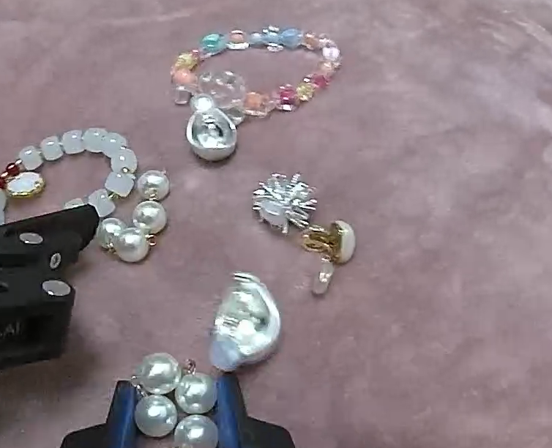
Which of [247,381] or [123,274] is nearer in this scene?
[247,381]

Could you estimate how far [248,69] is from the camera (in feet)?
0.66

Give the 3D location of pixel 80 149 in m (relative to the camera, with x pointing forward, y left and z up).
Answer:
(0.167, 0.077, 0.032)

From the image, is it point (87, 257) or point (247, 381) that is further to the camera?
point (87, 257)

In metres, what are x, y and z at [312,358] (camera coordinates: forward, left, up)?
(0.111, -0.010, -0.034)

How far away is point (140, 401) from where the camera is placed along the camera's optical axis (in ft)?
0.33

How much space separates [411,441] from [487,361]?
3.1 cm

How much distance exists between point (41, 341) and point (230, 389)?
0.154 feet

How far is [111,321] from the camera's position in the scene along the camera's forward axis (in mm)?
119

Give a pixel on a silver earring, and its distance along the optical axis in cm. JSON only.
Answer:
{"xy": [246, 323], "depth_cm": 11.6}

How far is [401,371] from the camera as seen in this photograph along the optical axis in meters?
0.11

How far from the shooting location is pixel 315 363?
10.9 cm

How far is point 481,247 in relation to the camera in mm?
131

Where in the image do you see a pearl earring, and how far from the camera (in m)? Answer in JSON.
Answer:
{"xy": [176, 404], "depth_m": 0.104}

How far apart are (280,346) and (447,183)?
84mm

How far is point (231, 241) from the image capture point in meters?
0.14

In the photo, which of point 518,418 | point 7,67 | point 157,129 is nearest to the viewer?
point 518,418

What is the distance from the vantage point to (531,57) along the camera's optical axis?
0.717ft

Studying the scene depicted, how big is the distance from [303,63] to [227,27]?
5.7 cm
